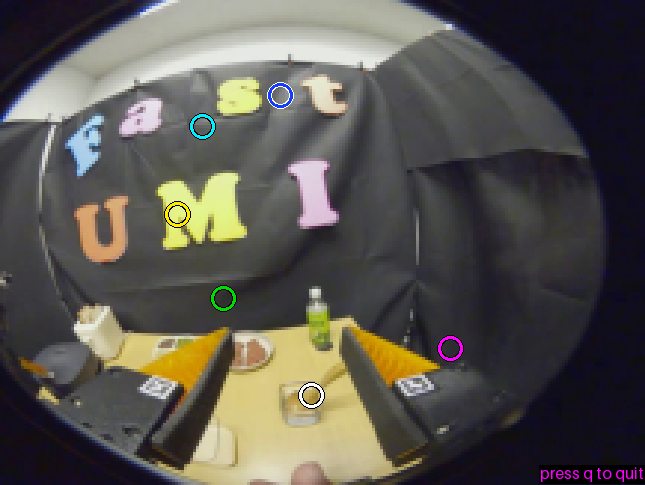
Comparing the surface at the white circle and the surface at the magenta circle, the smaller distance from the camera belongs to the surface at the white circle.
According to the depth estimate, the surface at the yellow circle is 27.8 inches from the camera.
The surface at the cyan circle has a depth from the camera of 26.7 inches.
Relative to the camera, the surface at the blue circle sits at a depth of 30.5 inches.
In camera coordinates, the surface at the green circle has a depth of 30.9 inches.
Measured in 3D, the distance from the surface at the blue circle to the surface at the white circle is 47.9 inches.
